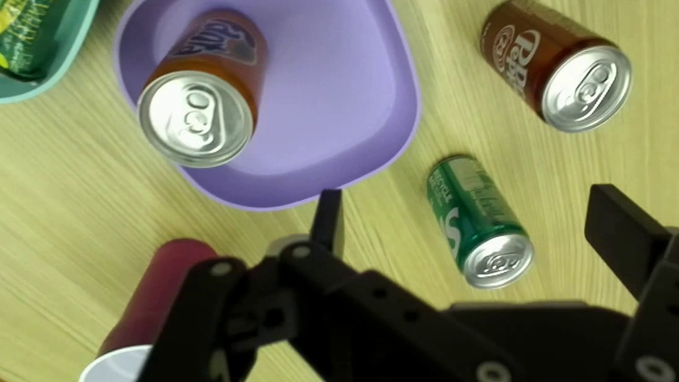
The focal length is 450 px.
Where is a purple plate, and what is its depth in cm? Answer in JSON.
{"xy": [332, 72], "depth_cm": 33.6}
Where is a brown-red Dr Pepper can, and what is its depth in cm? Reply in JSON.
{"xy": [541, 54], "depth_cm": 26.1}
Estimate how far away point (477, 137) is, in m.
0.39
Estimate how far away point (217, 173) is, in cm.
35.3
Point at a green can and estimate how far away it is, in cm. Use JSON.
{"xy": [475, 214], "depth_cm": 33.0}
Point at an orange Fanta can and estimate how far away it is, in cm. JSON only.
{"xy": [227, 59], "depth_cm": 23.0}
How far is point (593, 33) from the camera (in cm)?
25.6
